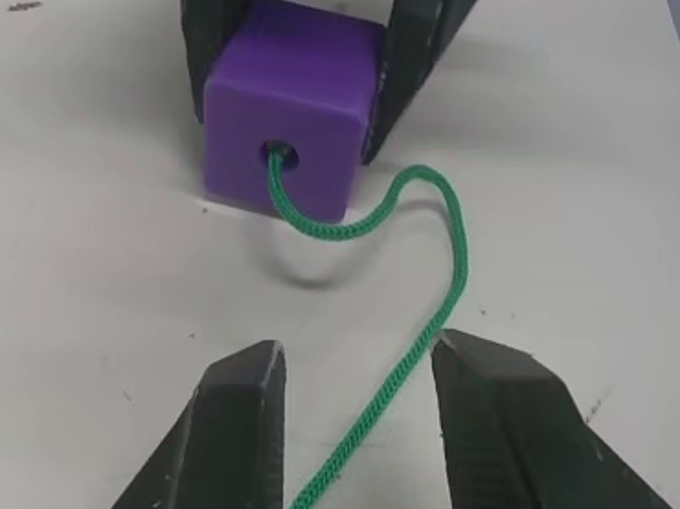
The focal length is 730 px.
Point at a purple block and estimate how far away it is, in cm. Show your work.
Position in the image: (293, 76)
Edge pixels: (204, 90), (366, 126)
Span in the image = sqrt((366 - 204)^2 + (126 - 90)^2) = 166 px
Physical span: about 3.2 cm
Distance from the camera = focal length * physical span / span in the image = 730 * 3.2 / 166 = 14.1 cm
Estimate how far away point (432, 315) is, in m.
0.15
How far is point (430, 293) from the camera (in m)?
0.15
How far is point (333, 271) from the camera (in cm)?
15.5
